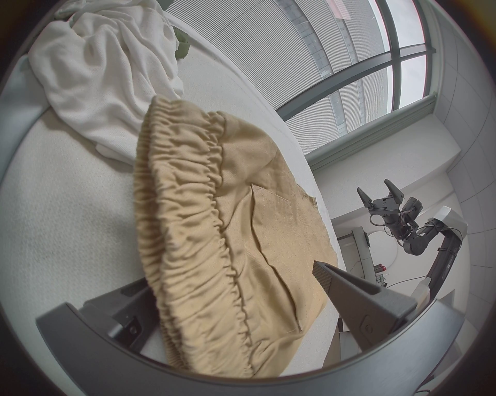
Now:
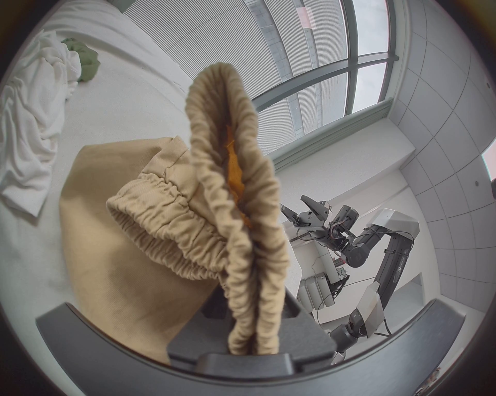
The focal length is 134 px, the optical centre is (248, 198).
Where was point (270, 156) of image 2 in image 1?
[314, 152]
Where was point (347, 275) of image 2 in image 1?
[385, 283]
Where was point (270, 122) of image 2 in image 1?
[315, 119]
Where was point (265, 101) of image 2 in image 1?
[308, 99]
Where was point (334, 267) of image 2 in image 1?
[373, 273]
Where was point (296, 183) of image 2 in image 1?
[341, 182]
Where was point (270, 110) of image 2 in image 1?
[315, 107]
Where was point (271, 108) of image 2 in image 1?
[316, 105]
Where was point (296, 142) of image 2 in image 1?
[341, 139]
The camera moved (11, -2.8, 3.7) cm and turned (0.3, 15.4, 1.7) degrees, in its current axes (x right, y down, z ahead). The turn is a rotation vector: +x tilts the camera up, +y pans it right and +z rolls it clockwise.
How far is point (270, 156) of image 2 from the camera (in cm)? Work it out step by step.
In image 1: (314, 152)
Lens distortion: too large to triangulate
Depth by eye: about 178.2 cm
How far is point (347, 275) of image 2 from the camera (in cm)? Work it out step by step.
In image 1: (385, 283)
Lens distortion: too large to triangulate
Depth by eye: about 176.1 cm
